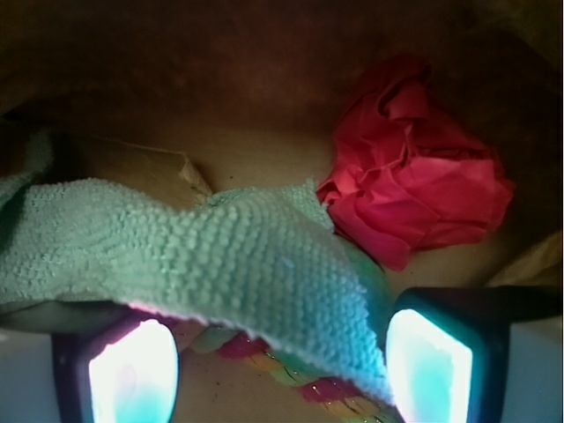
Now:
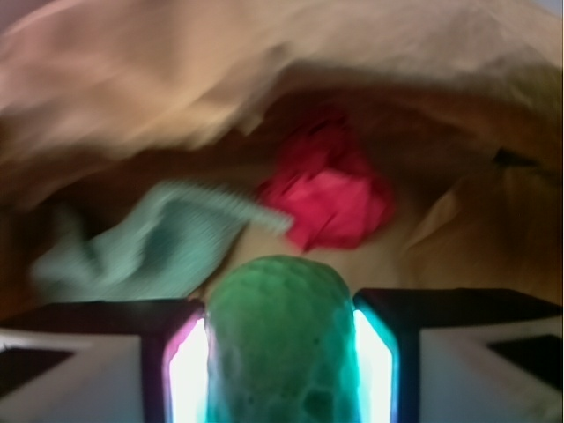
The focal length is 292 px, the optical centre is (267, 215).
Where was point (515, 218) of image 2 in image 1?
out of view
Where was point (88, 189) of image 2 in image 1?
[67, 121]
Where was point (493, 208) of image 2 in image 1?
out of view
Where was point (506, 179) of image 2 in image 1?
out of view
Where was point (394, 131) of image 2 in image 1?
[503, 140]
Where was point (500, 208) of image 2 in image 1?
out of view
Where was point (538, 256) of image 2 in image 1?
out of view
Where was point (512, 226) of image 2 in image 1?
out of view
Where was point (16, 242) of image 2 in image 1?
out of view
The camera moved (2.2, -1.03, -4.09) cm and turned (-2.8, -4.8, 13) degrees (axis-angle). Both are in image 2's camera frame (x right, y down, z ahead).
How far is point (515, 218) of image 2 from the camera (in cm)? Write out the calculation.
In image 1: out of view, so can't triangulate
Estimated depth ≈ 11.5 cm
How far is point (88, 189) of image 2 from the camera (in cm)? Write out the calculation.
In image 1: (67, 121)
Lens distortion: too large to triangulate
Estimated depth ≈ 15.3 cm
